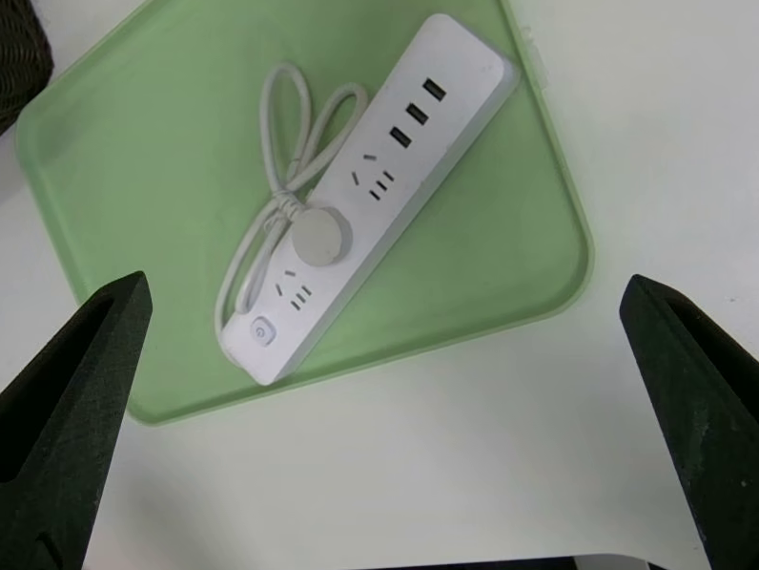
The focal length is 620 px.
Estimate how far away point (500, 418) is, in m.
0.359
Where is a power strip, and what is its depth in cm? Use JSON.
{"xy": [450, 83], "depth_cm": 29.7}
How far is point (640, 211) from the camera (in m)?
0.298
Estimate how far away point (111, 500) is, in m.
0.568
